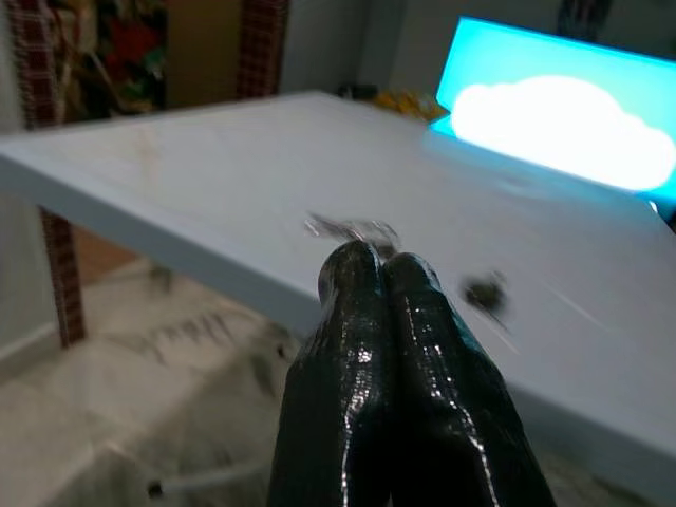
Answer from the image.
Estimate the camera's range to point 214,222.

0.38 m

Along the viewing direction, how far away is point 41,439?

0.88 m

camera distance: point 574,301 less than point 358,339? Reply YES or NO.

NO

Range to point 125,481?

0.85 m

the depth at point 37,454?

0.86 m

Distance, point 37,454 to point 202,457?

0.32 m

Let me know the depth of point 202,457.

0.92 m

